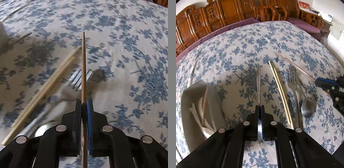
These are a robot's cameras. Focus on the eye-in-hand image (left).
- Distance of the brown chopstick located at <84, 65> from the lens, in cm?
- 16.3 cm
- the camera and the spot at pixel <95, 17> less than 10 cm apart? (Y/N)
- N
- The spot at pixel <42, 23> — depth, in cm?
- 30.4 cm
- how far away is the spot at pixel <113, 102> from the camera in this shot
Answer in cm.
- 18.4 cm
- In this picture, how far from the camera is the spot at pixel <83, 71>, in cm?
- 15.7 cm
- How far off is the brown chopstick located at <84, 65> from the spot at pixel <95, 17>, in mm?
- 220 mm
